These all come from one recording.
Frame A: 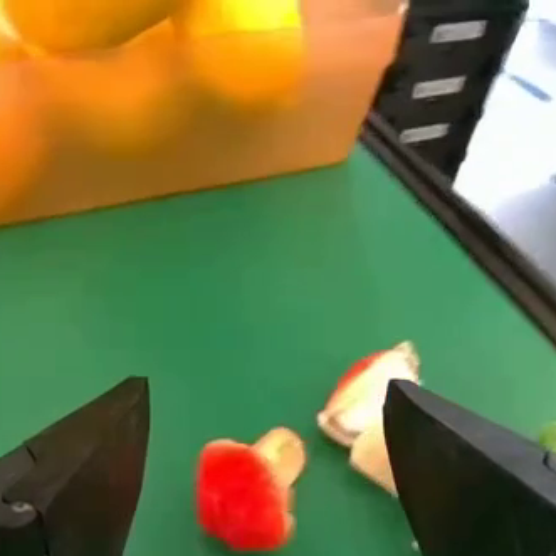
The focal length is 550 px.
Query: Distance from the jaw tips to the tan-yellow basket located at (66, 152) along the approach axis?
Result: 11.8 centimeters
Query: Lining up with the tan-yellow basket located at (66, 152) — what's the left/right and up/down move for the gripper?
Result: Left by 7.0 centimeters; up by 4.1 centimeters
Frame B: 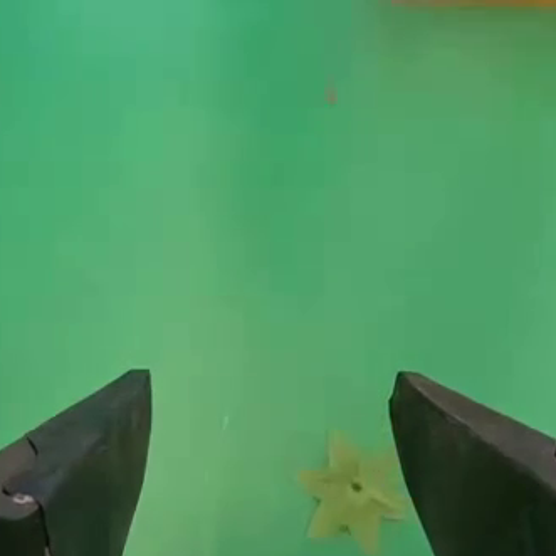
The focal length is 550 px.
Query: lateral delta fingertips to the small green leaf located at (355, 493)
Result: Right by 4.0 centimeters
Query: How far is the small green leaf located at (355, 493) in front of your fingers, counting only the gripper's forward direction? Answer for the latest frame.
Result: 7.2 centimeters
